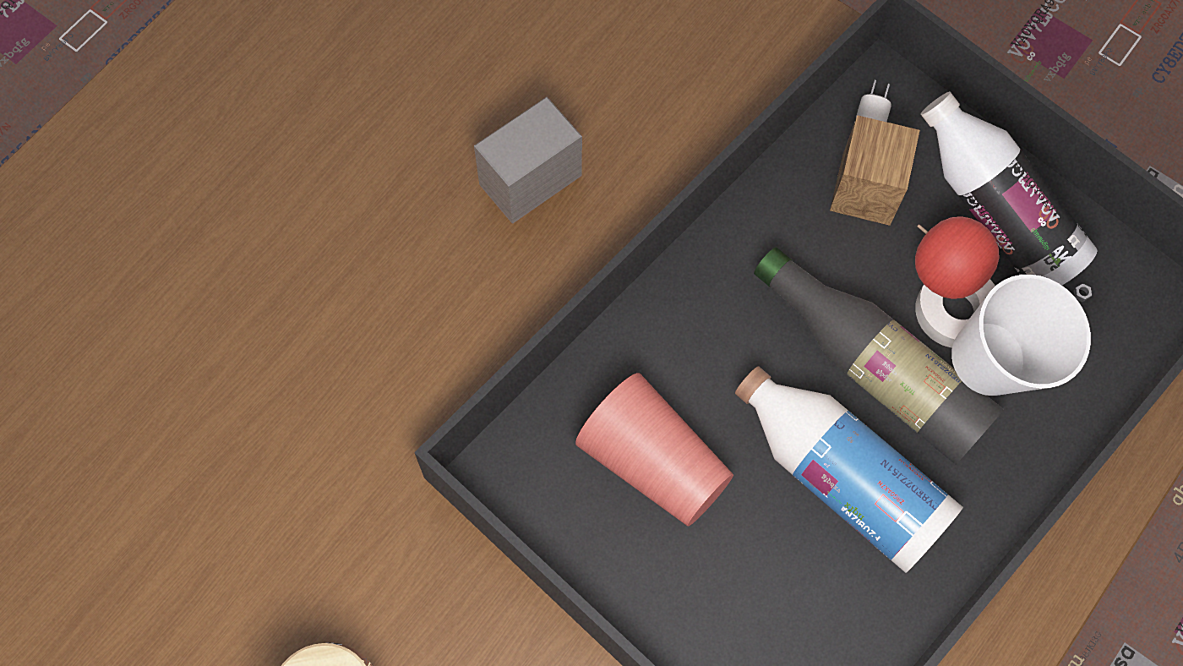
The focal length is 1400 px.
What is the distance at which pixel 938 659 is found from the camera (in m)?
1.04

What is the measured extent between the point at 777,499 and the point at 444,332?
1.044 ft

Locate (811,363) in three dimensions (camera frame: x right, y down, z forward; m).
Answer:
(0.189, 0.026, 1.200)

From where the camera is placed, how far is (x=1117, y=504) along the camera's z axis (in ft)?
3.81

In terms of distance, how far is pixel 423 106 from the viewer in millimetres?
1292

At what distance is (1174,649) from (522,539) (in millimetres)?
1172

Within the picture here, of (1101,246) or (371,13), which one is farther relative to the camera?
(371,13)

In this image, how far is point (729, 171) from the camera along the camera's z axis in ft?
4.03

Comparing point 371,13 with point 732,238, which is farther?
point 371,13

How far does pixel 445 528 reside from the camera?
1.15m

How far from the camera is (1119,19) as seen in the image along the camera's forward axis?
227.3cm

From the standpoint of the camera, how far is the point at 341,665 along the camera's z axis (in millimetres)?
988

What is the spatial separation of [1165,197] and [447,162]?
62.5 cm

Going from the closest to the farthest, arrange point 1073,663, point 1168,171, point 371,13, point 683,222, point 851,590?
point 851,590 → point 683,222 → point 371,13 → point 1073,663 → point 1168,171

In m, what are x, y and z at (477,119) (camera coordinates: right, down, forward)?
(-0.105, -0.196, 1.287)

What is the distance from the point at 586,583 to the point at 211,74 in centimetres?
59.0

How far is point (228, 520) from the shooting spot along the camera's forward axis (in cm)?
114.9
